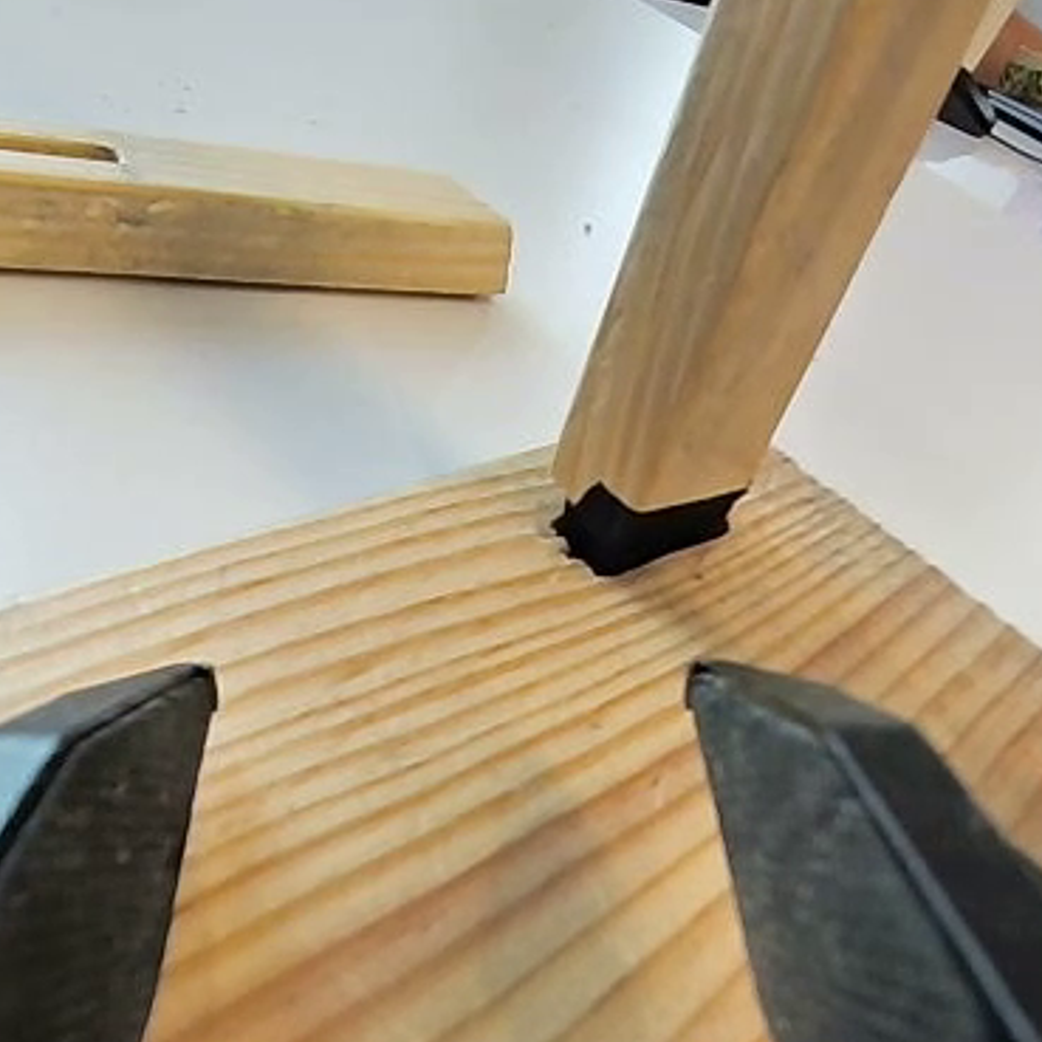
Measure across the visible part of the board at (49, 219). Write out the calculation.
True size ≈ 3.1 cm
Edges: (47, 269), (54, 130)
Size in the image = √((54 - 47)² + (269 - 130)²) = 139 px
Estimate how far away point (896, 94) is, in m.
0.111
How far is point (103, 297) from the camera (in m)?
0.202
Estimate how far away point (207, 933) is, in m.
0.098
